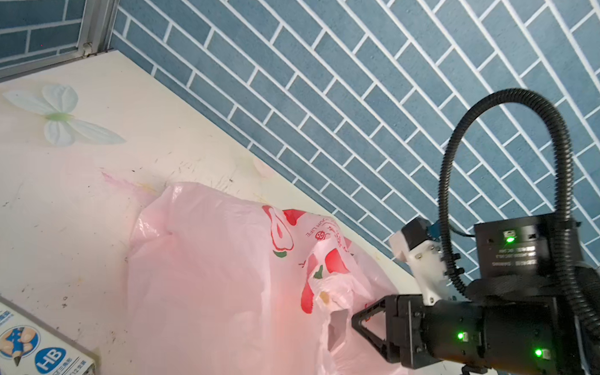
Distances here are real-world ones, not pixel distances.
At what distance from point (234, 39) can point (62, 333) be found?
49.0 centimetres

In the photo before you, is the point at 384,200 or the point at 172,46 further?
the point at 384,200

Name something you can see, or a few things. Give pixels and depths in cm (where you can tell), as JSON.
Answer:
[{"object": "pencil box", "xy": [3, 353], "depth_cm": 20.1}, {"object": "plastic bag", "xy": [225, 286]}]

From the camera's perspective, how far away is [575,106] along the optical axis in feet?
1.729

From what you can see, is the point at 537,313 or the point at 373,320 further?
the point at 373,320

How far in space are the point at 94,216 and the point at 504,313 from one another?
400 millimetres

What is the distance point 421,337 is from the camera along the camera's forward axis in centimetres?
23.1

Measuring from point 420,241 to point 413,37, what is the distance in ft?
1.265

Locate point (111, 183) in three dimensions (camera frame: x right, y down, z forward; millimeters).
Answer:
(-229, -1, 368)

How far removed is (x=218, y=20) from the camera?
55.2cm

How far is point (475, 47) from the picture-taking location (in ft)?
1.668

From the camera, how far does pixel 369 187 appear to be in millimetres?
664

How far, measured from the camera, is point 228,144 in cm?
59.3

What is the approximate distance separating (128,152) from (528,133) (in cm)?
70.2

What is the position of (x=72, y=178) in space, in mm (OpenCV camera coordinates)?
(-254, -7, 342)

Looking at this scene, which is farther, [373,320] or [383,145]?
[383,145]

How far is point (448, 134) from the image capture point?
584 mm

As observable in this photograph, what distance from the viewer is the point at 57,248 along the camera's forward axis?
0.925 feet
